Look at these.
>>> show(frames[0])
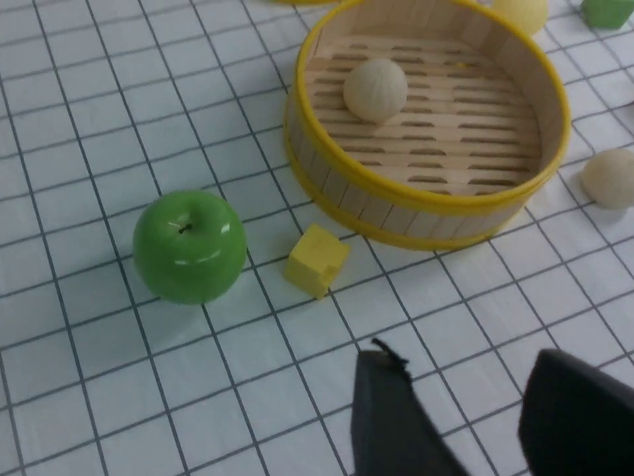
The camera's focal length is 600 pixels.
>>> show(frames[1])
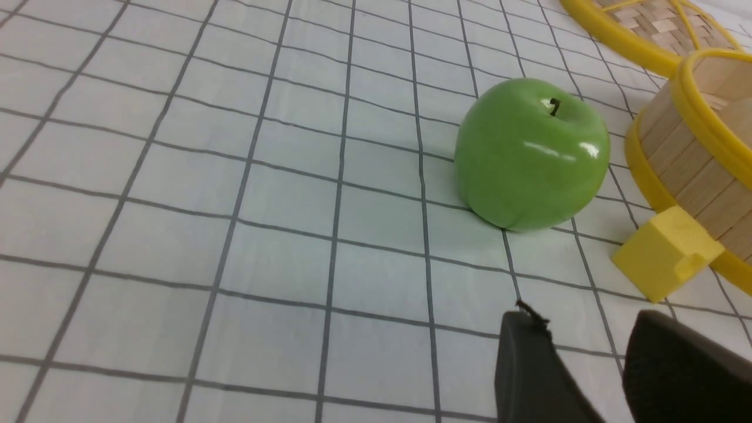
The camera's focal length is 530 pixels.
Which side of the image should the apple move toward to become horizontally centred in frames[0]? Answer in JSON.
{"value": "right"}
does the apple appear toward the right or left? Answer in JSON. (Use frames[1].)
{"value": "right"}
